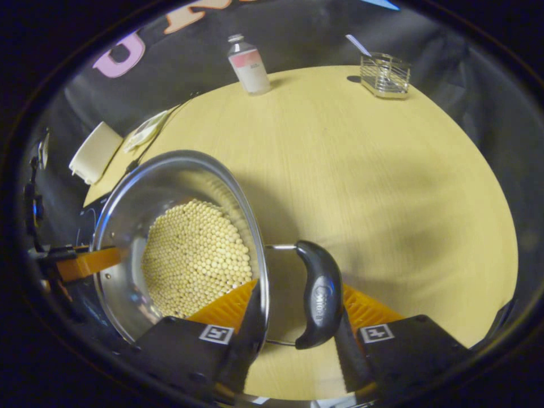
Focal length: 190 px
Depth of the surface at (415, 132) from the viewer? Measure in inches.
Around 7.6 in.
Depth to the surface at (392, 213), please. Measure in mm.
Around 157 mm.
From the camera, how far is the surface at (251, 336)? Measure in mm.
Around 76 mm.
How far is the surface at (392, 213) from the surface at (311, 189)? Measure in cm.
Around 9.4 cm.
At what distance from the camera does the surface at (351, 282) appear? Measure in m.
Around 0.141 m.
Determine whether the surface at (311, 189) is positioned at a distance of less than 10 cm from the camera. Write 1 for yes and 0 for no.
0
